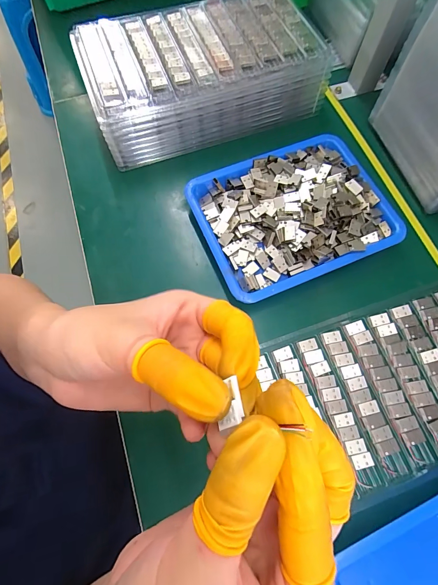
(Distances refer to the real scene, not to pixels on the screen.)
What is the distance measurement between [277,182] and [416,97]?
0.712 feet

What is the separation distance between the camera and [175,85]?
0.370 meters

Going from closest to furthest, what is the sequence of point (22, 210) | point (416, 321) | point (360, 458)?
1. point (360, 458)
2. point (416, 321)
3. point (22, 210)

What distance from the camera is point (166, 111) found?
1.214ft

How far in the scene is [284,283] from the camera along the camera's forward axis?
33.7 cm

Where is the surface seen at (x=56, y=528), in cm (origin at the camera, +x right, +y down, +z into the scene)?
(-10.8, 15.5, 20.8)

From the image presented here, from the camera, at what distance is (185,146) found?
16.77 inches

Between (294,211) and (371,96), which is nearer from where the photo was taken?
(294,211)

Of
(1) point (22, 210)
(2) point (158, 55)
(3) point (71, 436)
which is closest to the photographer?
(3) point (71, 436)

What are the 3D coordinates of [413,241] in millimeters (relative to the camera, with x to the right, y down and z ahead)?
(218, -57, 352)

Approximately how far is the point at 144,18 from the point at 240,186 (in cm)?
26.1

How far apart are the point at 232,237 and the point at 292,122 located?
0.211 meters

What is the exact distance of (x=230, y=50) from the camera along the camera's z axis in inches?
15.56

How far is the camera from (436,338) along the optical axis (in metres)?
0.332

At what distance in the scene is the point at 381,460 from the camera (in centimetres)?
29.0

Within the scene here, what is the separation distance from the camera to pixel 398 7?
0.380m

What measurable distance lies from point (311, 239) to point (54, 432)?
0.303 meters

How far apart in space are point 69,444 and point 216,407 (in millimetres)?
185

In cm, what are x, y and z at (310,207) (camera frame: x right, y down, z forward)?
(10.5, -9.7, 36.0)

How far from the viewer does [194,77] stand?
1.223 feet

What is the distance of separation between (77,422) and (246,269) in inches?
8.78

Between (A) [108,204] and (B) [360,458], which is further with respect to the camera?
(A) [108,204]

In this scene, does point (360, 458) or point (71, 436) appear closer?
point (71, 436)
